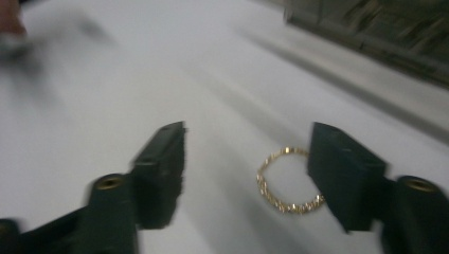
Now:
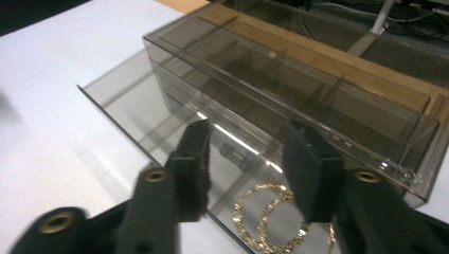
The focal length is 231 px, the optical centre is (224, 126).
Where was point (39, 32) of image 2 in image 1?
out of view
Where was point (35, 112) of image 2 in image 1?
[130, 36]
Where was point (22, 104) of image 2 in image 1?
[116, 30]
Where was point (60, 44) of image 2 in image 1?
out of view
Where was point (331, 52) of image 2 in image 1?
out of view
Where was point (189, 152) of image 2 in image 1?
on the gripper
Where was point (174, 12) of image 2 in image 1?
out of view
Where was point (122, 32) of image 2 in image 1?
out of view
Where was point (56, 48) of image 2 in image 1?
out of view
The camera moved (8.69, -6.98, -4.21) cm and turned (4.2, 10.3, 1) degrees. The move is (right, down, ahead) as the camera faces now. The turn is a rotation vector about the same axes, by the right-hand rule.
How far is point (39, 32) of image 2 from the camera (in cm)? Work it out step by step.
Same point in image 1: out of view, so can't triangulate
Depth by eye: about 44.1 cm
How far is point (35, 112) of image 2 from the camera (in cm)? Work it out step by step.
Same point in image 1: (130, 36)
Lens distortion: small
Without the rotation = (130, 36) rotated by (-4.2, -10.3, -1) degrees = (79, 50)
Parallax in y = 50 - 112 = -62 px
Pixels from centre = 50 - 126 = -76 px
Depth = (focal length * move down - pixels from centre * move ahead) / parallax = (231 * (-6.98) - (-76) * (-4.21)) / (-62) = (-1612.38 - 319.96) / (-62) = -1932.34 / (-62) = 31.2 cm
